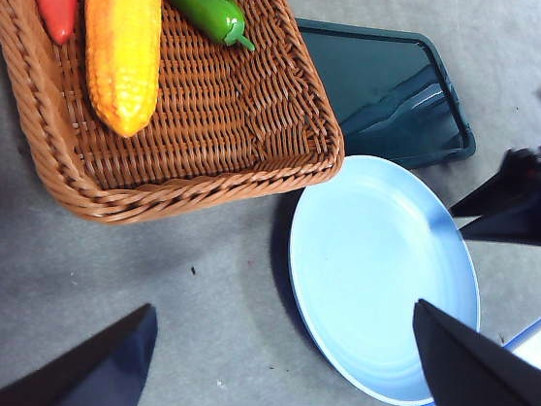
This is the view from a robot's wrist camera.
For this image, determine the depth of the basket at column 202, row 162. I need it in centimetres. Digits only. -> 31.6
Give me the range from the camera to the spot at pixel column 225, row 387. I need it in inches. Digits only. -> 11.0
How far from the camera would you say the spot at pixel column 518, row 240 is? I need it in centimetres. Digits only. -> 36.0
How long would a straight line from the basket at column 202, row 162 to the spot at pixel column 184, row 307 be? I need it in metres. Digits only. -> 0.101
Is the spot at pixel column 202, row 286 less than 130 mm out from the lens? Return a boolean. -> false
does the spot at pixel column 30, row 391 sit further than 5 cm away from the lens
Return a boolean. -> true
